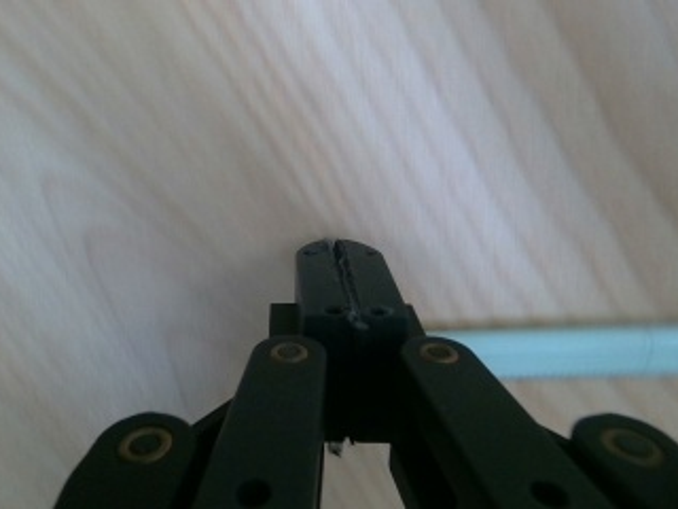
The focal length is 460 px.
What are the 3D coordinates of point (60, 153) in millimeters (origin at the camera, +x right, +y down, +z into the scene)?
(-61, -22, 95)

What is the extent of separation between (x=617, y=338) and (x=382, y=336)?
0.258ft

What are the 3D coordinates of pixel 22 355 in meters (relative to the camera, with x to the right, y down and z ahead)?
(-0.076, 0.024, 0.104)

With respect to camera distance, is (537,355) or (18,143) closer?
(18,143)

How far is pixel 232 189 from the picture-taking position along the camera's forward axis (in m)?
0.102

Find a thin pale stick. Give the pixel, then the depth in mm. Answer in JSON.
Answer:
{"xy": [592, 350], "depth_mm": 122}

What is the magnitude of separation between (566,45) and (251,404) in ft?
0.326

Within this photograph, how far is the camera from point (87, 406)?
109mm

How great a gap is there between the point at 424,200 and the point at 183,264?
5.8cm

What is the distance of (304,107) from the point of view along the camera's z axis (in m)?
0.100

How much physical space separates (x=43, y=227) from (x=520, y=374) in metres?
0.121

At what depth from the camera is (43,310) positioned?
103 millimetres

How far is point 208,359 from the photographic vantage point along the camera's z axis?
0.362 ft

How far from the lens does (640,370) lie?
0.125m

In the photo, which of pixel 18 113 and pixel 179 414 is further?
pixel 179 414

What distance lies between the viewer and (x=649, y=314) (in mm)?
122

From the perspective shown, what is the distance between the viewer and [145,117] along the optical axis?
96mm
